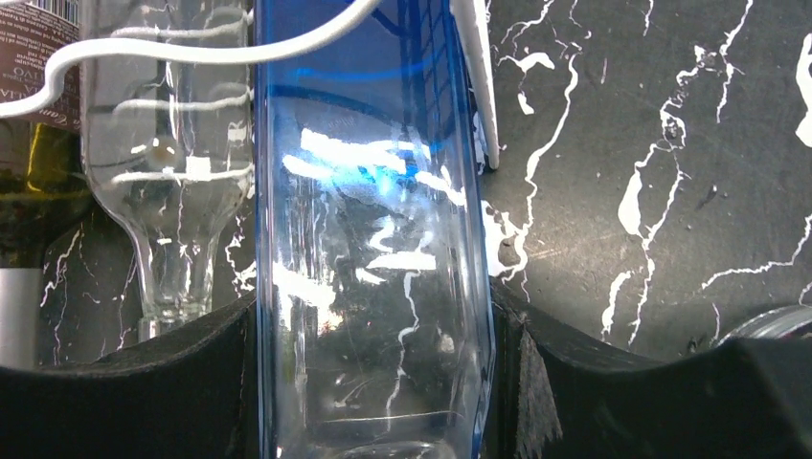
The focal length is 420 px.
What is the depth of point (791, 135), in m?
0.163
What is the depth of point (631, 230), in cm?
17.3
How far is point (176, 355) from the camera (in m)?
0.074
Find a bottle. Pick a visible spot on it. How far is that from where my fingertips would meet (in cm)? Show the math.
Where the fingertips would meet: pixel (384, 282), depth ~ 14.9 cm
Bottle: pixel (376, 325), depth ~ 9.9 cm
Forward = object depth - fingertip depth = 9.9 - 14.9 = -5.0 cm
Right of the fingertips ~ 0.1 cm
Down from the fingertips ~ 0.4 cm
Distance = sqrt(forward**2 + right**2 + down**2) = sqrt((-5.0)**2 + 0.1**2 + 0.4**2) = 5.0 cm
